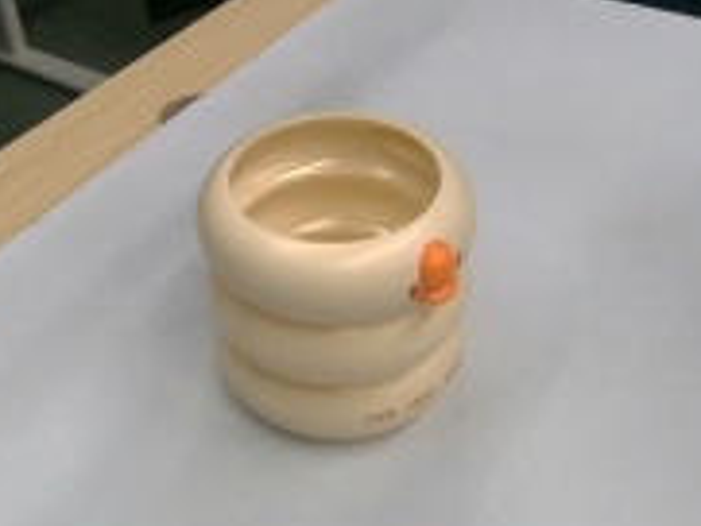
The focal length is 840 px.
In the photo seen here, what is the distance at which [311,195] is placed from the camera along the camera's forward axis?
1.124 feet

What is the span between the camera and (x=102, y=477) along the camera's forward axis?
1.087 ft

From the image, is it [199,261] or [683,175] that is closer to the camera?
[199,261]

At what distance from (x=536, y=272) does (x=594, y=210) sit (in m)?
0.060

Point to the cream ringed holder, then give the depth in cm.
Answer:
(338, 276), 28.1 cm

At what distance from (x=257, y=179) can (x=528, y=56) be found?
0.303 meters

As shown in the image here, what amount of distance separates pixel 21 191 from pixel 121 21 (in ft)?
5.669

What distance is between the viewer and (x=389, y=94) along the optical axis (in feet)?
1.752

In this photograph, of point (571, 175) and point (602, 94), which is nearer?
point (571, 175)

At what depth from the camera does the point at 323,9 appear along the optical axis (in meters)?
0.624

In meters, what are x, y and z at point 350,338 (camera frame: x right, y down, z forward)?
(-0.001, 0.026, 0.299)

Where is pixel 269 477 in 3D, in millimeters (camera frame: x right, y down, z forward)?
(-32, 83, 333)

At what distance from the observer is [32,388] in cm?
36.1

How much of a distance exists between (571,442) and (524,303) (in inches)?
2.96

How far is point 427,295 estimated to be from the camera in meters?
0.290

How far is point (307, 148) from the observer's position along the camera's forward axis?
1.113ft

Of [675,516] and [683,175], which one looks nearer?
[675,516]

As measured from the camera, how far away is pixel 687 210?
0.451 meters
